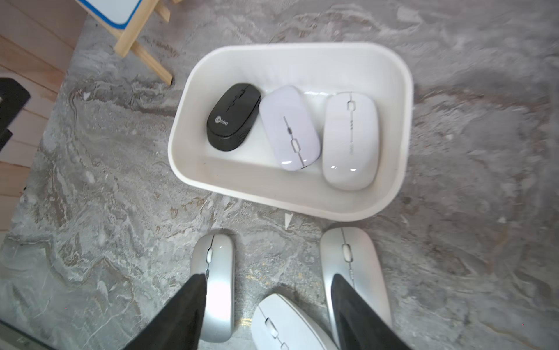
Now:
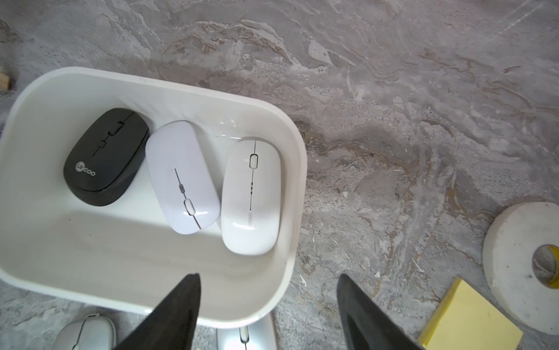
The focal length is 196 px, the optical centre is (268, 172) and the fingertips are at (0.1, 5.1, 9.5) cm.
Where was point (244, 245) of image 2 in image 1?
[344, 176]
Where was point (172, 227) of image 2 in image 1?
[280, 165]
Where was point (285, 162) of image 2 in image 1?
[380, 107]
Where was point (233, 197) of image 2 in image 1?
[334, 136]
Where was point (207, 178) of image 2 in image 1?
[310, 123]
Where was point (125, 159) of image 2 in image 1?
[247, 113]
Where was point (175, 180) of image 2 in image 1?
[284, 125]
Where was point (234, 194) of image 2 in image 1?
[334, 133]
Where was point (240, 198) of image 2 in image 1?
[341, 135]
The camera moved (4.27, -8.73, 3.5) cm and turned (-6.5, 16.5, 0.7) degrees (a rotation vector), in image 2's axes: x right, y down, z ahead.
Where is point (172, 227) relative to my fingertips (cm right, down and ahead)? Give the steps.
Match in image 1: (280, 165)
Lens distortion: small
Corrected for the turn = (280, 165) rotated by (6.5, -16.5, -0.7) degrees = (222, 142)
Shift in y = 142 - 227 = -85 px
Pixels from centre = 142 - 172 = -30 px
Depth = (focal length × move down - pixels from centre × move ahead) / shift = (196 × (-8.73) - (-30) × 3.5) / (-85) = (-1711.08 - (-105)) / (-85) = -1606.08 / (-85) = 18.9 cm
Right of the camera ≈ -9.2 cm
Down from the camera ≈ 4.9 cm
Offset = (right, down, depth) - fingertips = (-9.2, 4.9, 18.9) - (0.1, 5.1, 9.5) = (-9.3, -0.2, 9.4) cm
Would closing now pinch that exact spot? no
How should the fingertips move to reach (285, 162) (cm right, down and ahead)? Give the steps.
Match in image 1: (380, 107)
Lens distortion: small
Corrected for the turn = (380, 107) rotated by (6.5, -16.5, -0.7) degrees = (316, 89)
Shift in y = 89 - 162 = -73 px
Pixels from centre = 89 - 172 = -83 px
Depth = (focal length × move down - pixels from centre × move ahead) / shift = (196 × (-8.73) - (-83) × 3.5) / (-73) = (-1711.08 - (-290.5)) / (-73) = -1420.58 / (-73) = 19.5 cm
Right of the camera = (x - centre x) × depth / focal length = (285 - 268) × 19.5 / 196 = 1.7 cm
Down from the camera = (y - centre y) × depth / focal length = (162 - 172) × 19.5 / 196 = -1.0 cm
Offset = (right, down, depth) - fingertips = (1.7, -1.0, 19.5) - (0.1, 5.1, 9.5) = (1.6, -6.1, 10.0) cm
Would closing now pinch that exact spot? no
